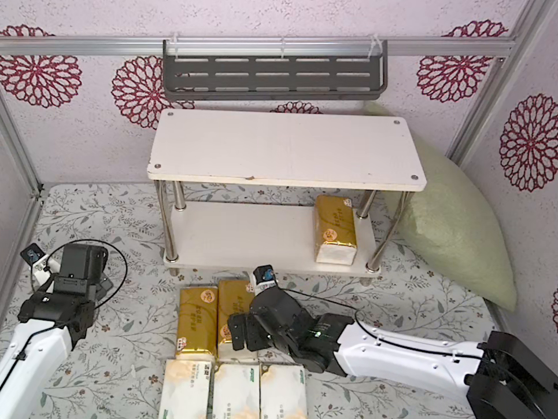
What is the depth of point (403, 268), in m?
1.063
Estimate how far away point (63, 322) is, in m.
0.548
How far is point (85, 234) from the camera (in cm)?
113.4
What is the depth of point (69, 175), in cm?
125.9
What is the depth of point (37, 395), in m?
0.501
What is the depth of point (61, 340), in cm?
54.0
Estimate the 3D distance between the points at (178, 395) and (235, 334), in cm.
16.7
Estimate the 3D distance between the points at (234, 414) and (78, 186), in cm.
78.5
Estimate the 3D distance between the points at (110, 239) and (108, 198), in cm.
14.5
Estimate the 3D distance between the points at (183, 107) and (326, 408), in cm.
76.9
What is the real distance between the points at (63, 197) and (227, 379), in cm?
70.4
